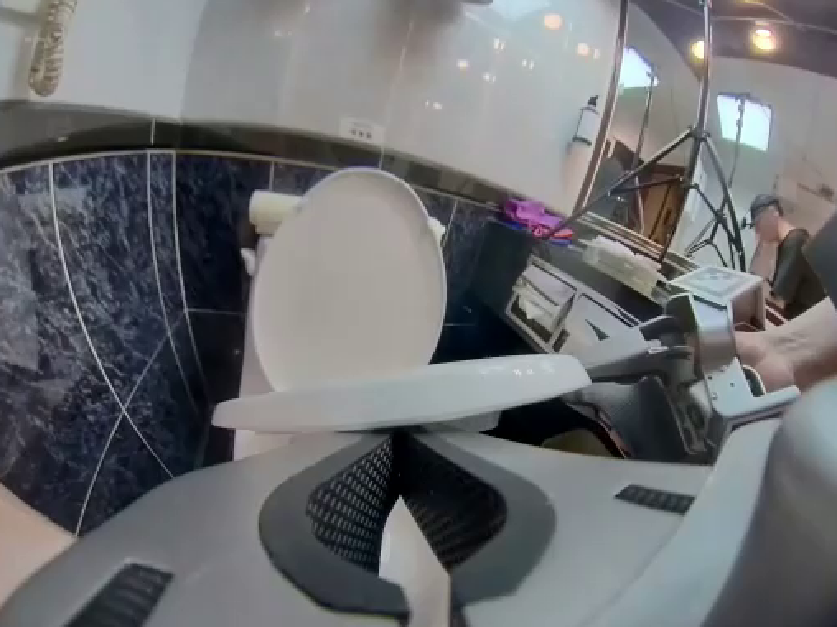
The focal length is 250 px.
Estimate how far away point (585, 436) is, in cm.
62.4
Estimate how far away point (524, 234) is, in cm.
56.6
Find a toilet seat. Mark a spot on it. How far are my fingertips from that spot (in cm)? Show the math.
Where the fingertips would meet: at (412, 409), depth: about 11.0 cm
Toilet seat: at (366, 399), depth: about 8.8 cm
Ahead = object depth - fingertip depth = 8.8 - 11.0 = -2.2 cm
Right of the fingertips: about -1.9 cm
Down from the fingertips: about -1.5 cm
Straight-line distance = sqrt(ahead^2 + right^2 + down^2) = sqrt((-2.2)^2 + (-1.9)^2 + (-1.5)^2) = 3.3 cm
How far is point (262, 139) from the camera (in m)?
0.441
